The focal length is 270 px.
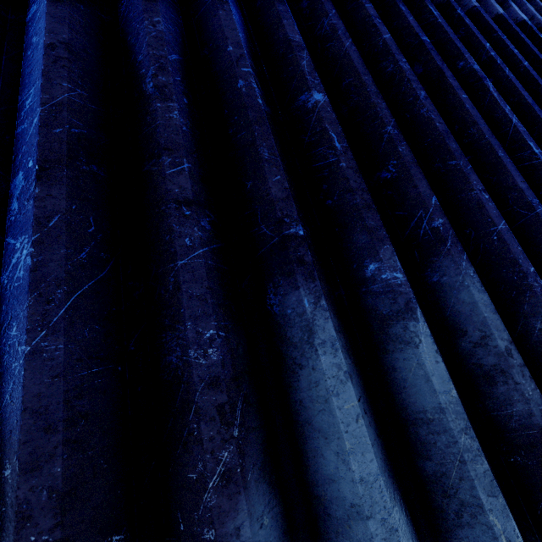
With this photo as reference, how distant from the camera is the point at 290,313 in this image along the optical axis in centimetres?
122

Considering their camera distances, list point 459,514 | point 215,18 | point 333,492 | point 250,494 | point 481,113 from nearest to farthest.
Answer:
point 250,494
point 333,492
point 459,514
point 215,18
point 481,113

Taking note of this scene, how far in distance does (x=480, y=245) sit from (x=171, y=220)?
1930 mm

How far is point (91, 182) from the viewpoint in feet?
4.05

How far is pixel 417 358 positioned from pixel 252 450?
83cm

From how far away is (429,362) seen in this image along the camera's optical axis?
1.25 m

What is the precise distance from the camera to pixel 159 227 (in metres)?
1.22

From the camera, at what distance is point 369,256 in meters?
1.45

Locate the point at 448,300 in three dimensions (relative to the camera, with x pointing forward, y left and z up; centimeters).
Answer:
(153, -100, -17)

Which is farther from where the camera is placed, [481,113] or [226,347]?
[481,113]

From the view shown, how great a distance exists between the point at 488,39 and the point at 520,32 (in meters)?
0.65

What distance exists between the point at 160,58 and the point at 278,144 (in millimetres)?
839

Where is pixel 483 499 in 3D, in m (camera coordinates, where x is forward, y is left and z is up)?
(1.07, -0.84, -0.90)

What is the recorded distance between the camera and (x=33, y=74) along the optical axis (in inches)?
53.9

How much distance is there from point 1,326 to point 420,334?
1723 millimetres

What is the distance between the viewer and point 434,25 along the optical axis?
9.68 feet

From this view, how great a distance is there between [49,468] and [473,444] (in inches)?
61.1

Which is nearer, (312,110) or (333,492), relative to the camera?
(333,492)

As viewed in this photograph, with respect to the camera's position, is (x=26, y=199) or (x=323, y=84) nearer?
(x=26, y=199)

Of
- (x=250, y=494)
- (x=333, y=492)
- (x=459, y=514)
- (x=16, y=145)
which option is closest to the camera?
(x=250, y=494)

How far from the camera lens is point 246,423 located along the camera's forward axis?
1007 mm

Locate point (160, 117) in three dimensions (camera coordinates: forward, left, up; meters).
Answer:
(1.40, 0.57, 0.79)

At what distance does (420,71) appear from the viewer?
2570 millimetres
